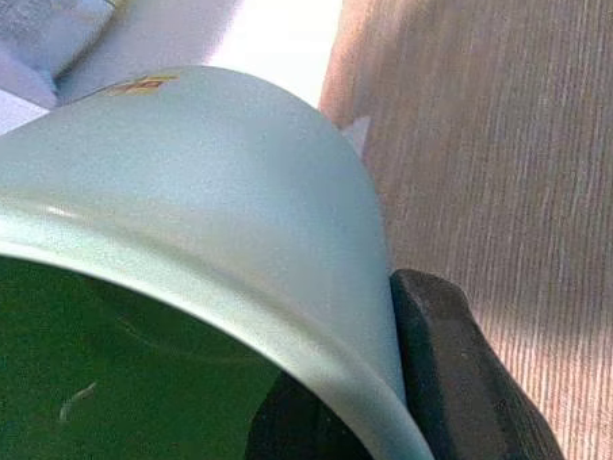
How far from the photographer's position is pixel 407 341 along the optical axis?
0.070 m

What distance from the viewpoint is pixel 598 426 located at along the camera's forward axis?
0.372 feet

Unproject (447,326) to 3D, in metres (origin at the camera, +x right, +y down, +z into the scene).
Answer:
(0.018, 0.013, 0.070)

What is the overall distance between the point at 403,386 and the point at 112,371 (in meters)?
0.098

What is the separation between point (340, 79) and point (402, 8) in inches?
1.10

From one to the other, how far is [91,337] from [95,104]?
0.250 ft

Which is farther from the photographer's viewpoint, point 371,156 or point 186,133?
point 371,156

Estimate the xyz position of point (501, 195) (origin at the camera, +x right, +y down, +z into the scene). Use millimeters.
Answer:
(49, -9, 136)

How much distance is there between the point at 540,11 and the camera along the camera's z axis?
14.1 centimetres

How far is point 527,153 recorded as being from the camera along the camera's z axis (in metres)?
0.135

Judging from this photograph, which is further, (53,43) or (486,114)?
(53,43)

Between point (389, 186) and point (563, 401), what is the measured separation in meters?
0.072

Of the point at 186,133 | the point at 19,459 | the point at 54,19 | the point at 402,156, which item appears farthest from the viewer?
the point at 54,19

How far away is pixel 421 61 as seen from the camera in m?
0.158

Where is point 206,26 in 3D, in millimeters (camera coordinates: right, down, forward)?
(-39, -80, 218)

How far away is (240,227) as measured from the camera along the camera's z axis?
0.200 feet

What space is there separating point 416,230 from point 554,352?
1.84 inches

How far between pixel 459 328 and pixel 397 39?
4.63 inches

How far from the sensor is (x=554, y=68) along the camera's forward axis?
0.136 meters

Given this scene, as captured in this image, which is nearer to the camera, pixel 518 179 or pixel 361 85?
pixel 518 179

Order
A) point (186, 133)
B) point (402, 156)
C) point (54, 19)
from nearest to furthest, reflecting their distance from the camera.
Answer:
point (186, 133) < point (402, 156) < point (54, 19)

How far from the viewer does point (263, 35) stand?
0.201 metres

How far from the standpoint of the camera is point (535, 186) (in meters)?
0.132
